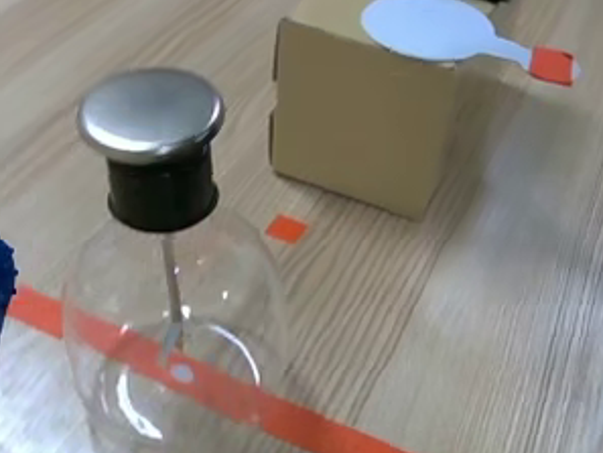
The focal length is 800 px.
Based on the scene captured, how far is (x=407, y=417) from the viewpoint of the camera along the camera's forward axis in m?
0.36

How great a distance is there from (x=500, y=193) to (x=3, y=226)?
0.29 meters

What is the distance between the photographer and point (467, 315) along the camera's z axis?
0.41 metres

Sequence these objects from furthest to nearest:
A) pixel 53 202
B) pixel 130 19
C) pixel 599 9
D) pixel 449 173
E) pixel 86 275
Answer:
pixel 599 9 > pixel 130 19 > pixel 449 173 > pixel 53 202 > pixel 86 275

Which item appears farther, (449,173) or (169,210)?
(449,173)

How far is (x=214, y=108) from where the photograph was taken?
0.887 feet

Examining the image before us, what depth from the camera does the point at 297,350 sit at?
392 millimetres

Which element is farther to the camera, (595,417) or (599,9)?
(599,9)

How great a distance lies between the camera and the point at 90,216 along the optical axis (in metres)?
0.45

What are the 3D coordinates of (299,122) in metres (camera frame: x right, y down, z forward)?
(-0.002, -0.060, 0.459)

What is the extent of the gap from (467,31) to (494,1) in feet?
0.14

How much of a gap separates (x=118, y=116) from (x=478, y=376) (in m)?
0.22

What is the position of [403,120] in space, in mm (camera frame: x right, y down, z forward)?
(54, -56, 429)

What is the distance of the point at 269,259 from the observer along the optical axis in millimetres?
334

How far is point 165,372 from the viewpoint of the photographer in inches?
12.27

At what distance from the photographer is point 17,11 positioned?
0.63m

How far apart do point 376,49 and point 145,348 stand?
20.0 centimetres

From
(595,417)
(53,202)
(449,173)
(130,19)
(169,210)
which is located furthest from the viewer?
(130,19)

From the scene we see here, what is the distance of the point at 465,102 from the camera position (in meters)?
0.56

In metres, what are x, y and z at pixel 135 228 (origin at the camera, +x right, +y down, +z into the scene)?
(-0.059, 0.001, 0.282)

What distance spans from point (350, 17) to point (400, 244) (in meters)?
0.13

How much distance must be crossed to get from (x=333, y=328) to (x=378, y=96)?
0.12 meters

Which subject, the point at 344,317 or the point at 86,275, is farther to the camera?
the point at 344,317
